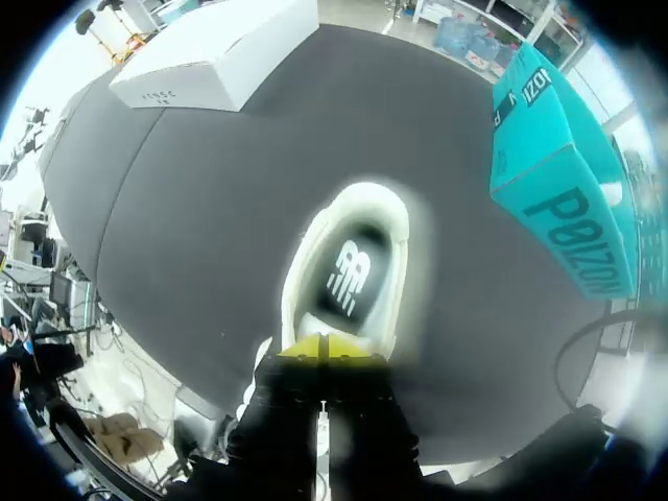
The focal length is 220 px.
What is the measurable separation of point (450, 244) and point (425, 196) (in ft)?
0.208

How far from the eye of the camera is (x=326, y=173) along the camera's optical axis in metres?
0.240

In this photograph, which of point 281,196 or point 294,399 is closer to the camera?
point 294,399

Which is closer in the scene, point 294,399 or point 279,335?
point 294,399

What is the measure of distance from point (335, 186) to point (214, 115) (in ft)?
0.740

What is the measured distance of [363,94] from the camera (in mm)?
250

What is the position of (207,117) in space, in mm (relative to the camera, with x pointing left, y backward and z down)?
(184, -255, -208)

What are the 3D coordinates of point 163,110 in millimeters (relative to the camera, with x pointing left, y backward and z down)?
(312, -265, -273)

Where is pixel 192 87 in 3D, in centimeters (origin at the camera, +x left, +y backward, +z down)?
(19.2, -20.3, -23.7)

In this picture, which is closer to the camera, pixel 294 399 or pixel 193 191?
pixel 294 399

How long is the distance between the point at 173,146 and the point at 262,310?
285mm

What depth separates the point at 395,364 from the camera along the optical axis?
21.8cm

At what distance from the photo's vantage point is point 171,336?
0.227m

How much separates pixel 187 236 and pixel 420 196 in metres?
0.288

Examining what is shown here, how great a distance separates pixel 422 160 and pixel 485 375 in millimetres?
303

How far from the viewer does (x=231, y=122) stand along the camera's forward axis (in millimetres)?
252

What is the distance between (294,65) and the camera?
260mm

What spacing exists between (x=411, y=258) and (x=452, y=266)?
2.13 inches

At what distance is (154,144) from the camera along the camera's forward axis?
0.257 meters

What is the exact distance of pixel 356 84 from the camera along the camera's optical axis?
0.252 metres

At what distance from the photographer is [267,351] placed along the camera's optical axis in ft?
0.728
